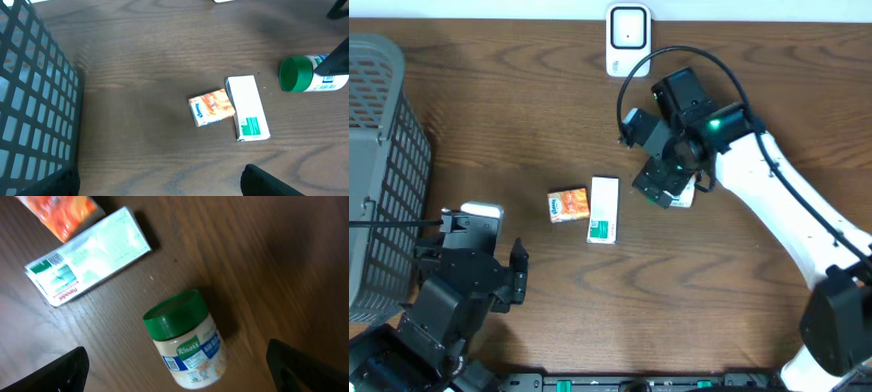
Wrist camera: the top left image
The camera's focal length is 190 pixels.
the grey basket located at (22, 106) forward separation from the gripper tips along the gripper's axis: 13 cm
the grey basket located at (22, 106) L/R of the jaws: left
